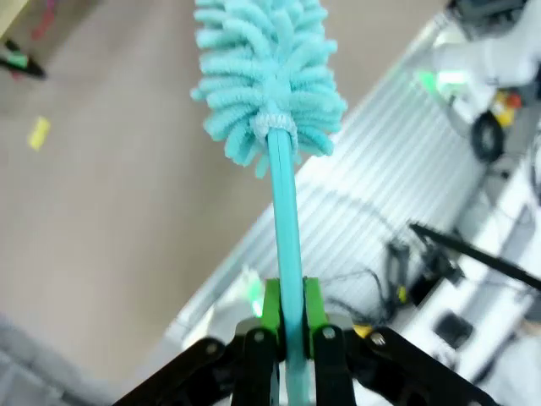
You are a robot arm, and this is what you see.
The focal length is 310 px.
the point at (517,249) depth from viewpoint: 73.4 centimeters.
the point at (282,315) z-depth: 12.3 centimeters.
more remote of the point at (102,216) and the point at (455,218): The point at (455,218).
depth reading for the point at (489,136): 71.7 centimeters.
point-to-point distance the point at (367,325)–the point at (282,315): 72.7 centimeters.
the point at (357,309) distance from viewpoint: 73.3 centimeters.
